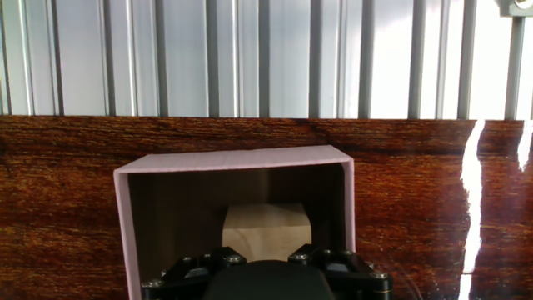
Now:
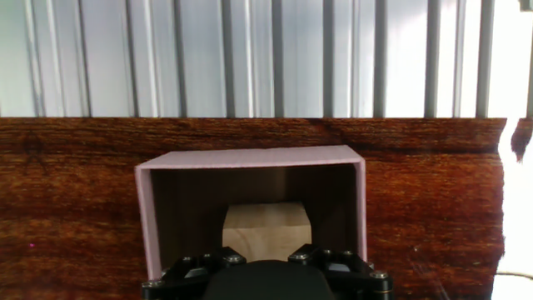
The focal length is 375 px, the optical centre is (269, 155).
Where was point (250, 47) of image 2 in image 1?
[234, 44]
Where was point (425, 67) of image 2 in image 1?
[409, 69]
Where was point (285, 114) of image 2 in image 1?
[270, 114]
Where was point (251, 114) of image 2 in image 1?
[235, 114]
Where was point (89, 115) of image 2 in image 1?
[60, 113]
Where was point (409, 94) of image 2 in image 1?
[393, 96]
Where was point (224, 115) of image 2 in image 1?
[207, 114]
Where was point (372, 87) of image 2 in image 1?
[358, 88]
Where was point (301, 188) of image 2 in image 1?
[286, 190]
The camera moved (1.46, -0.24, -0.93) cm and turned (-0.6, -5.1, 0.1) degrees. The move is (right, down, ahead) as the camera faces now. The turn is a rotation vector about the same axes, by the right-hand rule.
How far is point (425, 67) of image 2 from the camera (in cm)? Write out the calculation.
Match in image 1: (409, 69)
Lens distortion: small
With the camera's turn undone = (409, 69) rotated by (0.6, 5.1, -0.1) degrees = (449, 61)
Parallax in x = 449 - 425 = 24 px
Pixels from centre = 449 - 269 = 180 px
Depth = (focal length * move right - pixels from centre * move ahead) / parallax = (375 * 1.46 - 180 * (-0.93)) / 24 = (547.5 - (-167.4)) / 24 = 714.9 / 24 = 29.8 cm
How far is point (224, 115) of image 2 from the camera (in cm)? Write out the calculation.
Match in image 1: (207, 114)
Lens distortion: small
With the camera's turn undone = (207, 114) rotated by (0.6, 5.1, -0.1) degrees = (241, 111)
Parallax in x = 241 - 224 = 17 px
Pixels from centre = 241 - 269 = -28 px
Depth = (focal length * move right - pixels from centre * move ahead) / parallax = (375 * 1.46 - (-28) * (-0.93)) / 17 = (547.5 - 26.04) / 17 = 521.46 / 17 = 30.7 cm
